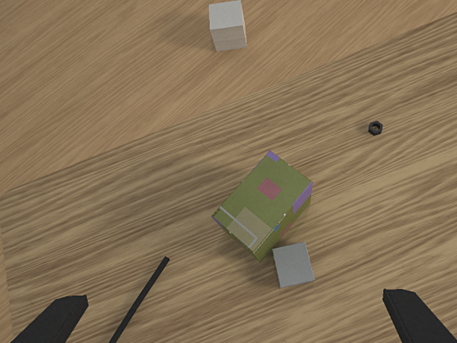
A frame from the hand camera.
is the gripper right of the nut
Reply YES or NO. NO
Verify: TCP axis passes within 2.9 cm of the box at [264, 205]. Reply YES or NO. NO
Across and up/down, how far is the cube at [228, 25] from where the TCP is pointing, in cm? left by 2.9 cm, up by 8.0 cm
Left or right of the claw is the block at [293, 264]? right
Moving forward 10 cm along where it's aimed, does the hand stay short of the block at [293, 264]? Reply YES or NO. YES
